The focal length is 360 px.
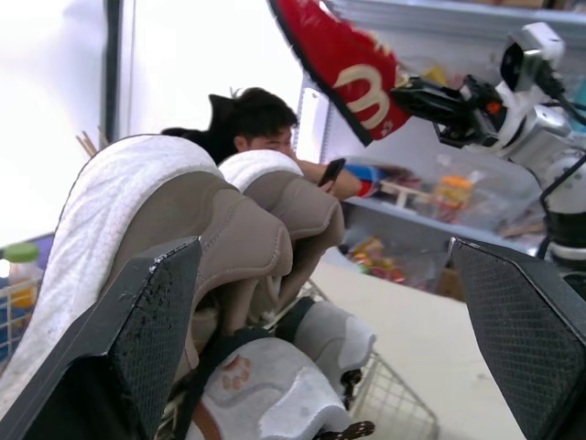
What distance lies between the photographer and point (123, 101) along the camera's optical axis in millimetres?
1033

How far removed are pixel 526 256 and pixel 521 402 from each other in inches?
1.16

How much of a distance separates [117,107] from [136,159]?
994 millimetres

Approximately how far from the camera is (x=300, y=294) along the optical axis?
0.984 feet

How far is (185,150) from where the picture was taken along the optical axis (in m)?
0.199

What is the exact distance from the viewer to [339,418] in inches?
6.57

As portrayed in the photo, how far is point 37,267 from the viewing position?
424 mm

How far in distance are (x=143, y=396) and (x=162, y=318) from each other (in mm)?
15

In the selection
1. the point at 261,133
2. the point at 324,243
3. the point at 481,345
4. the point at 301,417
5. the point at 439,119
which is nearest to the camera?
the point at 481,345

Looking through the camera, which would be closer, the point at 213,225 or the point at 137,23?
the point at 213,225

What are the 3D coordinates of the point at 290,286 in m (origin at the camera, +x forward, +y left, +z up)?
(0.272, 0.003, -0.049)

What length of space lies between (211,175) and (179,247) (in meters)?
0.117

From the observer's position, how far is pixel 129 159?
0.582ft

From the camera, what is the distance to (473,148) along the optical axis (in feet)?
1.274

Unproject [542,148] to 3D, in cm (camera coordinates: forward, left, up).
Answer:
(36.9, -25.6, 7.5)

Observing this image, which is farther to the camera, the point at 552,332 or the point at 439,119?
the point at 439,119

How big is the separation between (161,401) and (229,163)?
8.61 inches

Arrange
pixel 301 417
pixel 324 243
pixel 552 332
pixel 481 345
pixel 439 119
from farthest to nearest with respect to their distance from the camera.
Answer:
pixel 439 119
pixel 324 243
pixel 301 417
pixel 481 345
pixel 552 332

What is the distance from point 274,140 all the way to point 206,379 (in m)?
0.903

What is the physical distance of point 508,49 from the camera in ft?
1.120

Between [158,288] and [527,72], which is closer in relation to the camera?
[158,288]

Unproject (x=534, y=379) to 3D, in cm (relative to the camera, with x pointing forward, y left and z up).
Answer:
(6.7, -4.5, -3.0)

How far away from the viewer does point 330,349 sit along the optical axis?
0.261 metres
